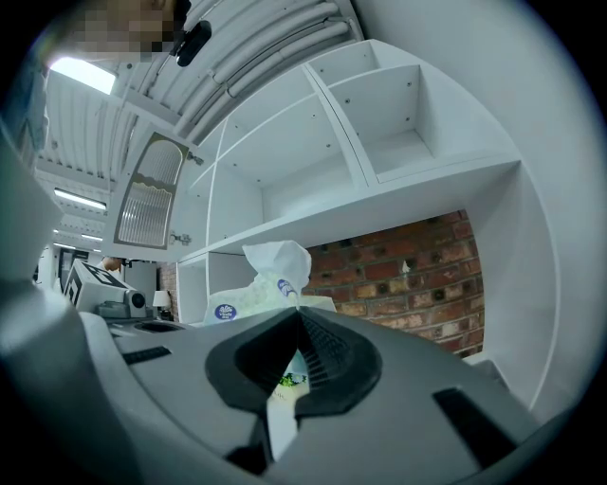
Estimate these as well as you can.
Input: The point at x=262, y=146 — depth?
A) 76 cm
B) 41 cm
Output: B)
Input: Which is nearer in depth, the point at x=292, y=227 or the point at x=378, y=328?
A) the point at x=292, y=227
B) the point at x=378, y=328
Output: B)
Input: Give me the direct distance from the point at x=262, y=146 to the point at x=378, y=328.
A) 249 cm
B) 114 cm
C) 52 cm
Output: C)
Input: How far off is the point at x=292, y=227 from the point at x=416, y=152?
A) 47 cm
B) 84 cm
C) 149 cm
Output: A)
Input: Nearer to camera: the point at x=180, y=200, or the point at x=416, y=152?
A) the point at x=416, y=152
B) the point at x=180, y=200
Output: A)
